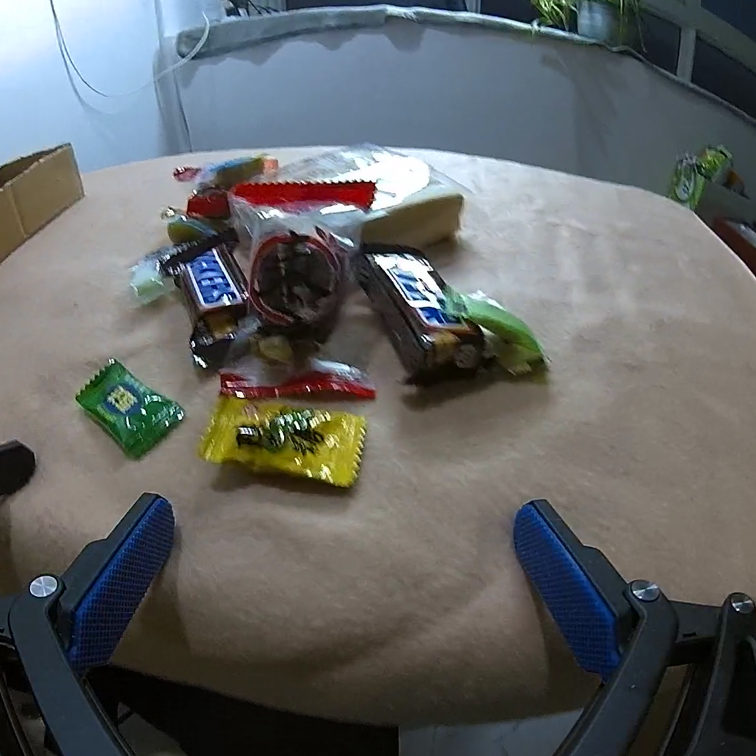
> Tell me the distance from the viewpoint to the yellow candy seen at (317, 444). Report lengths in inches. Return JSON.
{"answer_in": 4.9}
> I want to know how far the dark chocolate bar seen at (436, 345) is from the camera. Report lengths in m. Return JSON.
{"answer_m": 0.136}
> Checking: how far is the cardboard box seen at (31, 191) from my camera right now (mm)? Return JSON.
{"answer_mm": 272}
